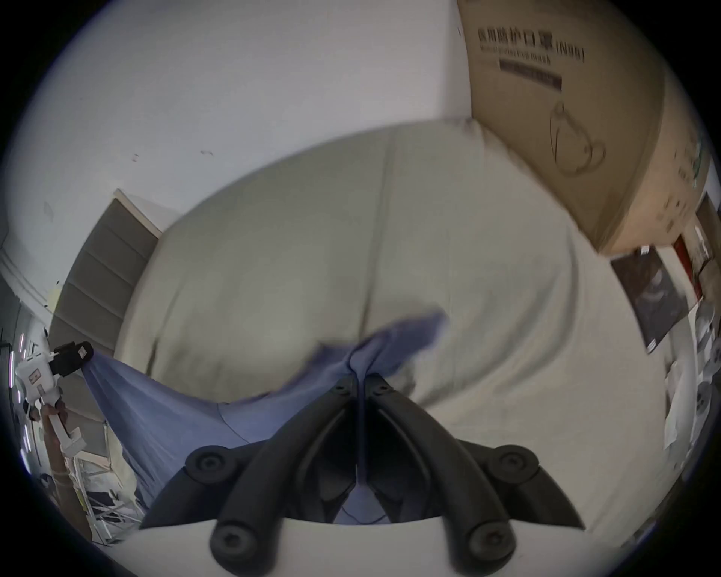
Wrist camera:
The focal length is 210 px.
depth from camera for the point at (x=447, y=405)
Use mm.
Estimated at 182 millimetres.

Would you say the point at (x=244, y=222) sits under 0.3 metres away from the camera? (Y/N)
N.

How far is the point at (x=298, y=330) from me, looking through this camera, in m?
Its depth is about 0.270 metres.

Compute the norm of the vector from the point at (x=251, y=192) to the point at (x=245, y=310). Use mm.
My estimate is 416 millimetres.

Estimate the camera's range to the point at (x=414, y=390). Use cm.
I'd estimate 19.9 centimetres.

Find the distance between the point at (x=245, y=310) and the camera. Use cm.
Close to 31.5 centimetres.

